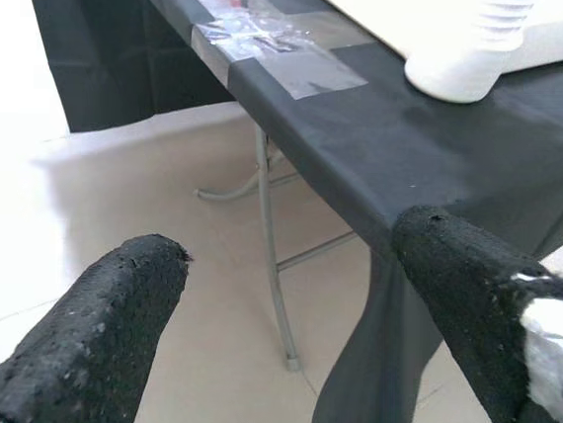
By my estimate, the spot at (108,402) is 0.06 metres from the camera.
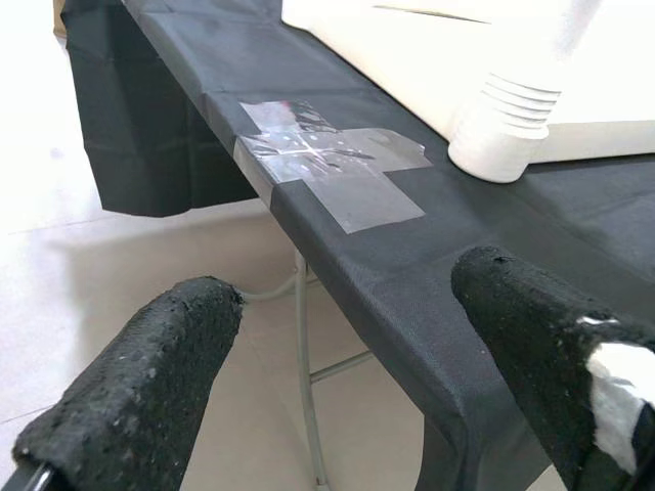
By my estimate, the spot at (609,339) is 0.06 metres from the camera.
